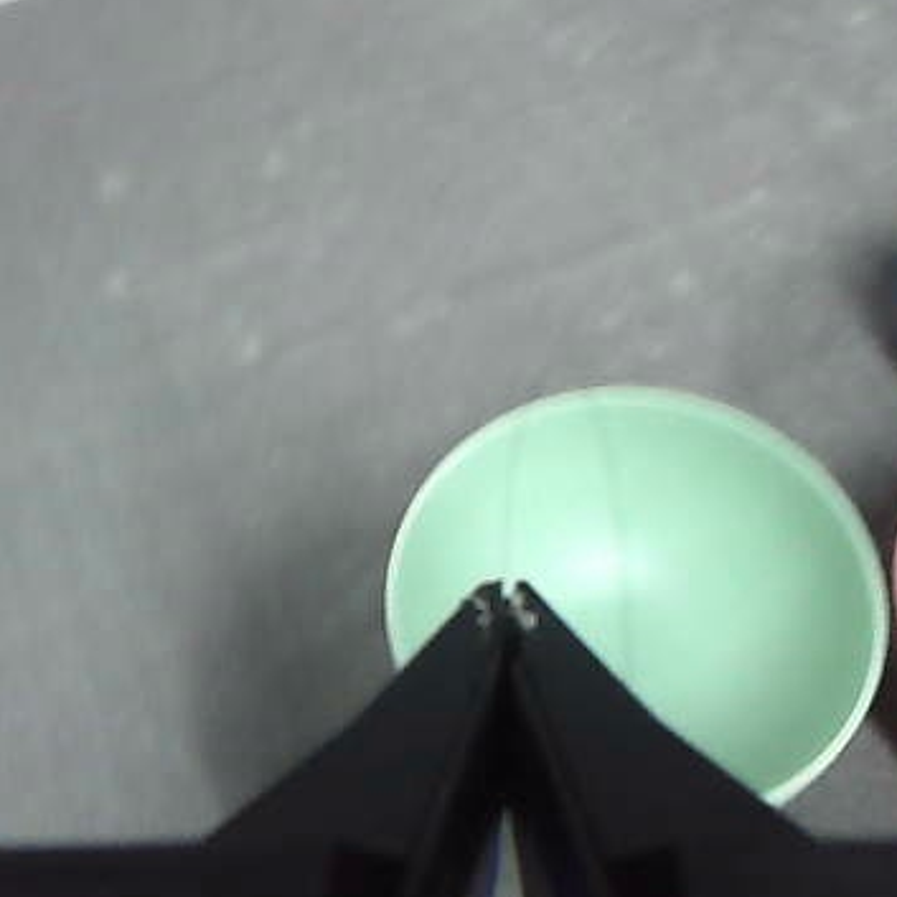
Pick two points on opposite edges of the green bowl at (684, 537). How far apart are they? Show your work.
Physical size ≈ 15.0 cm
Opposite edges: (425, 481), (881, 654)
Size in the image = √((881 − 425)² + (654 − 481)²) = 488 px
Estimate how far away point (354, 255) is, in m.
0.56
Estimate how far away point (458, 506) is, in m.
0.39
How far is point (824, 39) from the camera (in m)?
0.65
